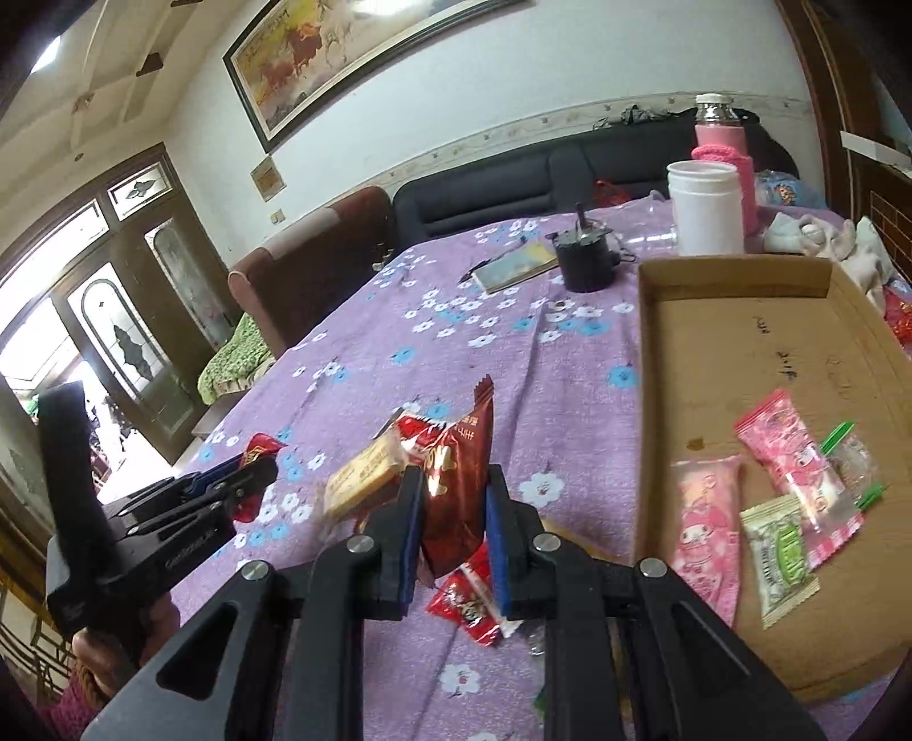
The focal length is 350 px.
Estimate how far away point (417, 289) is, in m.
0.518
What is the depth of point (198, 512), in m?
0.130
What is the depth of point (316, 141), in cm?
164.7
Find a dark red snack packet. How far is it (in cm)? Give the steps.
Pixel: (457, 459)
Opposite edges: (425, 473), (487, 478)
Size in pixels = √((487 − 425)² + (478 − 473)²) = 62 px
Actual size ≈ 2.0 cm
Depth = focal length × actual size / size in pixels = 350 × 2.0 / 62 = 11.3 cm
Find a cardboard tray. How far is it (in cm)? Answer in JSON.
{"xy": [733, 330], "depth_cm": 20.0}
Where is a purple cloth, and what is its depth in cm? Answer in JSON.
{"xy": [416, 338], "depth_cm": 38.8}
